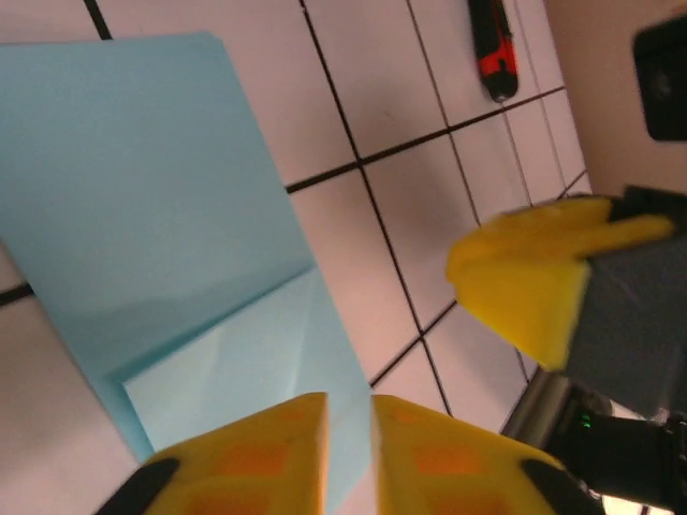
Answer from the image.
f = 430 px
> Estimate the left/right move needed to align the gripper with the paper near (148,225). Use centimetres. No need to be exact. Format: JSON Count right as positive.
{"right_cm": -7}
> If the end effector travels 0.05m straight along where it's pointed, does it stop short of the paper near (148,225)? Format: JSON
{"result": true}
